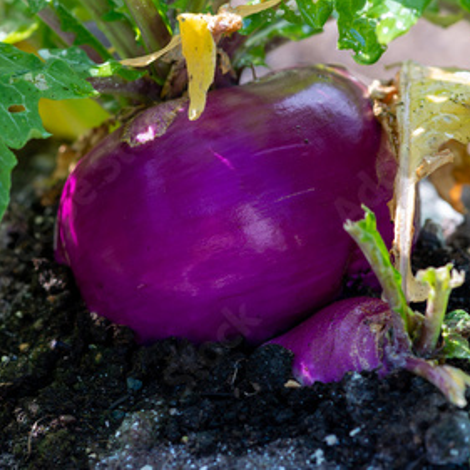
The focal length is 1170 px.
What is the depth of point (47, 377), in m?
0.369
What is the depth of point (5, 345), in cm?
38.9
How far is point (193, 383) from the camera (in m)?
0.345
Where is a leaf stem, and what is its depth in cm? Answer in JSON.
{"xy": [382, 266], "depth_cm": 30.6}
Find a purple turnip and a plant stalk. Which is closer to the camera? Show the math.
Purple turnip: pixel (228, 208), depth ≈ 34.0 cm
Plant stalk: pixel (435, 305), depth ≈ 30.6 cm
Depths: 30.6 < 34.0
Closer: plant stalk
